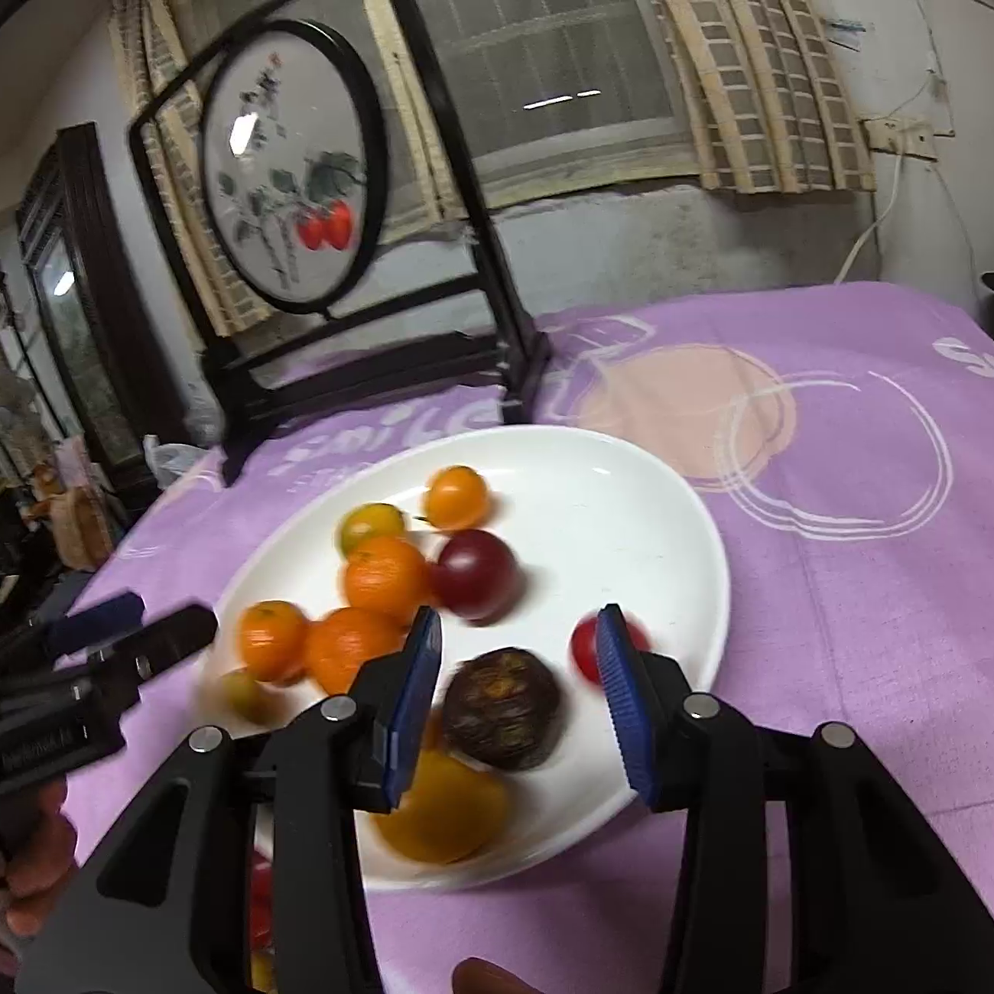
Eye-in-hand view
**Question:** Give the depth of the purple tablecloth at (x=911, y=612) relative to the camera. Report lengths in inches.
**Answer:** Close to 5.3 in.

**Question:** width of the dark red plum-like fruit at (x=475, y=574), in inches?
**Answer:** I'd put it at 1.5 in.

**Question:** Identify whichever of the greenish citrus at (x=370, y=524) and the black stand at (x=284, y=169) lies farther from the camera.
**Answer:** The black stand lies farther out.

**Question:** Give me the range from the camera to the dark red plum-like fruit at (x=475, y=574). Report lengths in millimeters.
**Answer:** It's roughly 190 mm from the lens.

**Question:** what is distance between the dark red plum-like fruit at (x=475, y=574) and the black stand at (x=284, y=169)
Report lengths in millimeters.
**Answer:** About 370 mm, straight-line.

